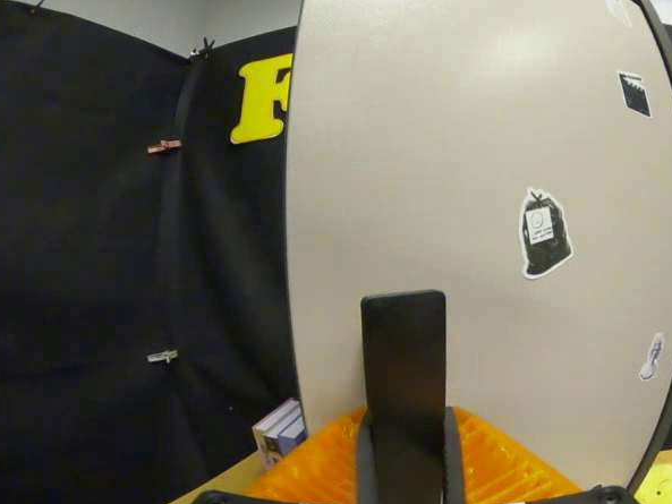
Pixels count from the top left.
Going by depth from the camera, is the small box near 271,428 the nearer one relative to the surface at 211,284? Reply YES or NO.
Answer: YES
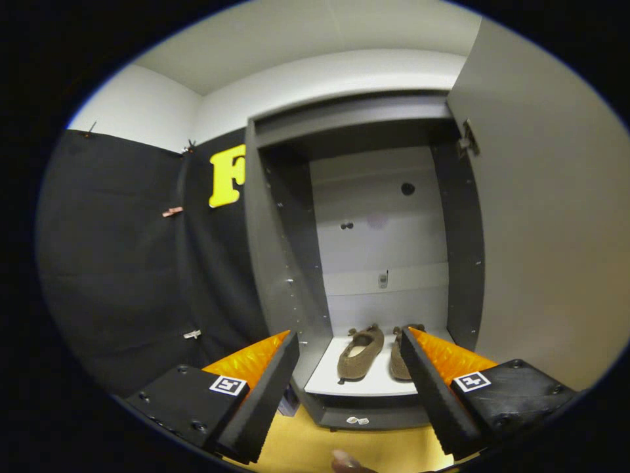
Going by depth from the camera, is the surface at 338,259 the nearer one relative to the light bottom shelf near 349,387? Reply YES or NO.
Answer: NO
